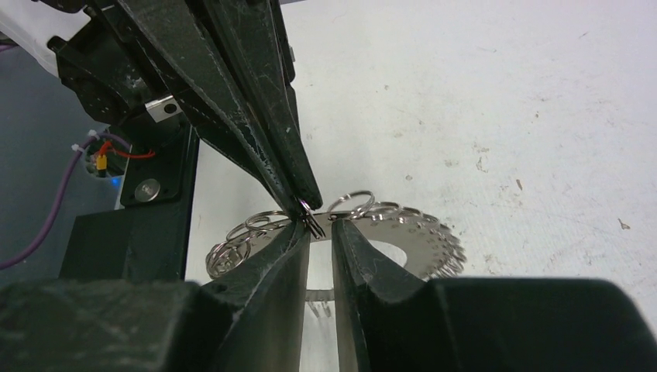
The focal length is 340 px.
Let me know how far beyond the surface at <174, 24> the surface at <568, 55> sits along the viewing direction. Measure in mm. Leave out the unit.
309

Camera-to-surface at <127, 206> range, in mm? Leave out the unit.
379

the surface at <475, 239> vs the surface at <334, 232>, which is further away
surface at <475, 239>

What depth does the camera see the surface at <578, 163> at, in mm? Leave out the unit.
344

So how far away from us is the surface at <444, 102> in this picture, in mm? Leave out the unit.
406

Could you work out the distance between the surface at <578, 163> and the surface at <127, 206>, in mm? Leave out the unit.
490

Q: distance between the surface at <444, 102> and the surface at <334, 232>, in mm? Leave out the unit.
329

